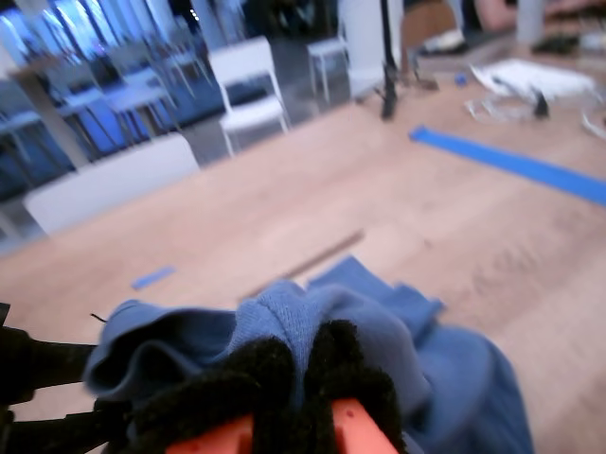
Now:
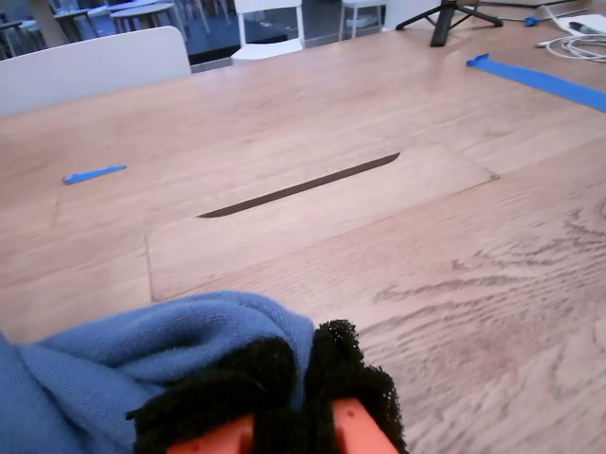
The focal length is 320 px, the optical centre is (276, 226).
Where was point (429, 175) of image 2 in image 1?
[385, 248]
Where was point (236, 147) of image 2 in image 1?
[250, 239]
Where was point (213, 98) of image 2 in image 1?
[222, 194]
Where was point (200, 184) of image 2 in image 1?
[232, 276]
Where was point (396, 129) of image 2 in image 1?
[361, 209]
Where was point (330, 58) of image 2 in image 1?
[306, 140]
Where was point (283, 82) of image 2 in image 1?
[273, 171]
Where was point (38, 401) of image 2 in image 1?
hidden
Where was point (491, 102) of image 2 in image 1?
[428, 175]
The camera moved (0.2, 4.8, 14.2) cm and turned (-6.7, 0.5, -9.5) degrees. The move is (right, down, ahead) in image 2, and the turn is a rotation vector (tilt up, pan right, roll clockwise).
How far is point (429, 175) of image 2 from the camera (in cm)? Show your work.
Match in image 1: (385, 248)
Lens distortion: small
Corrected for the turn = (385, 248) rotated by (6.7, -0.5, 9.5) degrees = (379, 228)
Disparity in y = 228 − 175 = 53 px
Pixels from centre = 228 − 226 = 2 px
Depth = (focal length × move down − pixels from centre × move ahead) ÷ disparity = (320 × 4.8 − 2 × 14.2) ÷ 53 = (1536 − 28.4) ÷ 53 = 1507.6 ÷ 53 = 28.4 cm
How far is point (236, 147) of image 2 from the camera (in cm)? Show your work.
Match in image 1: (250, 239)
Lens distortion: small
Corrected for the turn = (250, 239) rotated by (6.7, -0.5, 9.5) degrees = (248, 197)
Disparity in y = 197 − 147 = 50 px
Pixels from centre = 197 − 226 = -29 px
Depth = (focal length × move down − pixels from centre × move ahead) ÷ disparity = (320 × 4.8 − (-29) × 14.2) ÷ 50 = (1536 − (-411.8)) ÷ 50 = 1947.8 ÷ 50 = 39.0 cm
